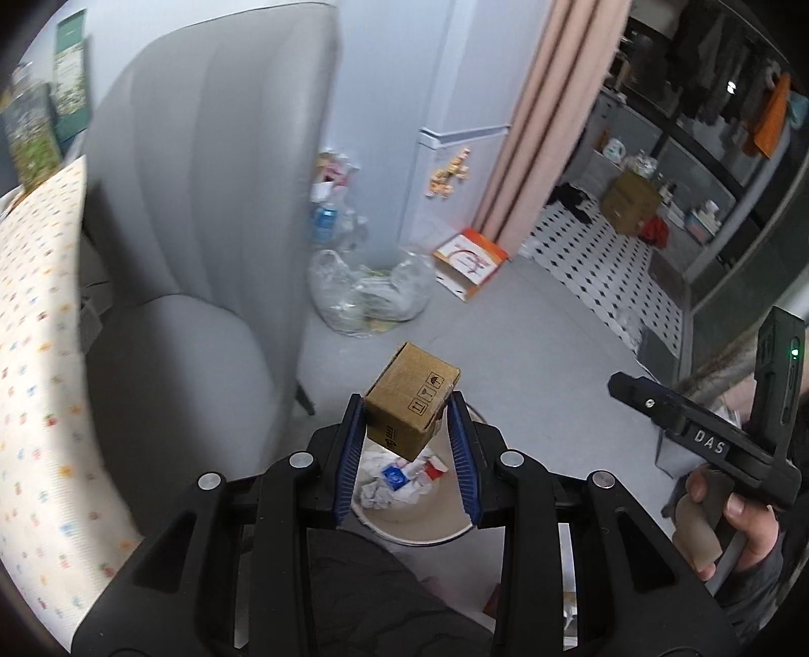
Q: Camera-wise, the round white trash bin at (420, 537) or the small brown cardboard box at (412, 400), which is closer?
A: The small brown cardboard box.
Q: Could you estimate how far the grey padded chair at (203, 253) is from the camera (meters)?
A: 0.400 meters.
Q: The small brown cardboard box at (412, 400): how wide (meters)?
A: 0.029 meters.
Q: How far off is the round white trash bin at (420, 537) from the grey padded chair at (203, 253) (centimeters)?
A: 53.5 centimeters.
